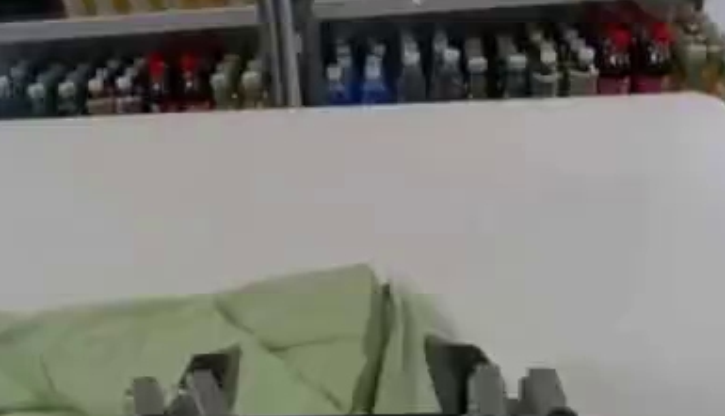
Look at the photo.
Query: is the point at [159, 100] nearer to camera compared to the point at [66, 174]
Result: no
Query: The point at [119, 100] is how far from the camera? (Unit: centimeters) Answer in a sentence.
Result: The point at [119, 100] sits 137 cm from the camera.
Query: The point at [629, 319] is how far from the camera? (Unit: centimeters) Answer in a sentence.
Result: The distance from the camera to the point at [629, 319] is 35 cm.
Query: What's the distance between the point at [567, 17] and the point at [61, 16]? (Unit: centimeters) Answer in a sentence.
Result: A string stretched from the point at [567, 17] to the point at [61, 16] would measure 112 cm.
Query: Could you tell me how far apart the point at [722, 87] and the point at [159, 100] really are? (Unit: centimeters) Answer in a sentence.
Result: The estimated distance from the point at [159, 100] to the point at [722, 87] is 119 cm.
